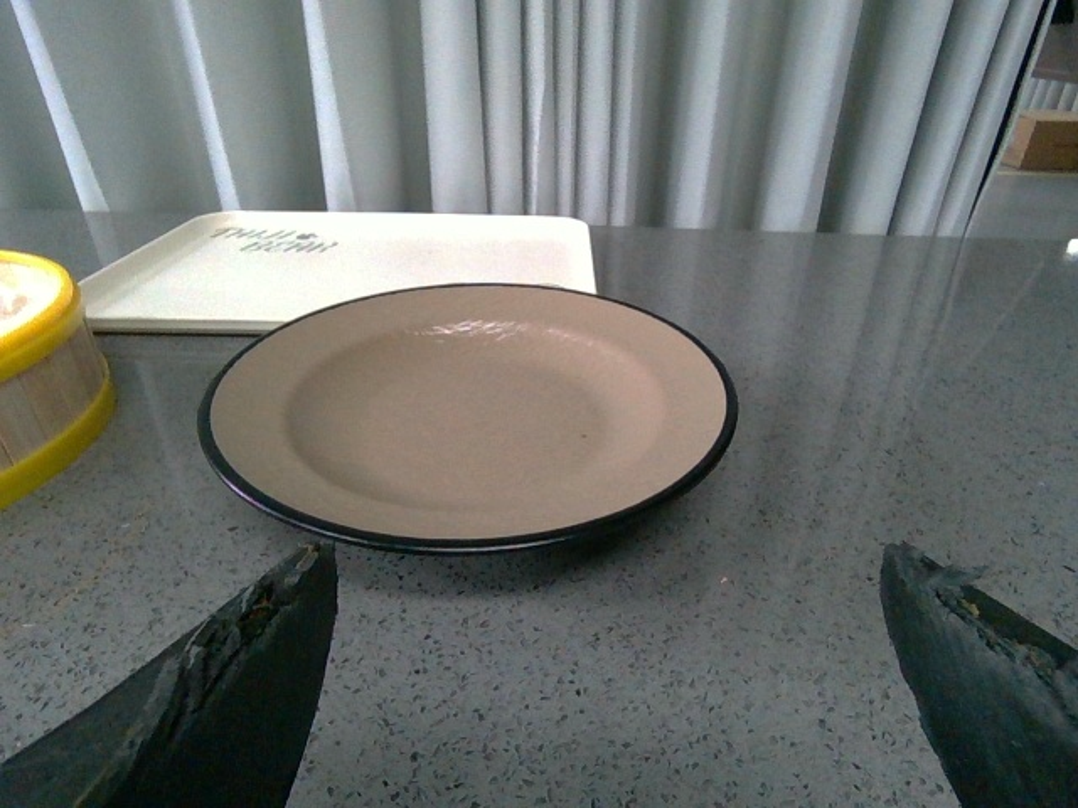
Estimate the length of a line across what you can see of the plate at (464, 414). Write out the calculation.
Real size ≈ 21.2 cm
Edge pixels: (197, 419), (736, 419)
Size in pixels = 736 − 197 = 539 px
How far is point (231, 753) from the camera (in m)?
0.07
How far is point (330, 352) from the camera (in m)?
0.33
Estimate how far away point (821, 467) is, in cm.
32.3
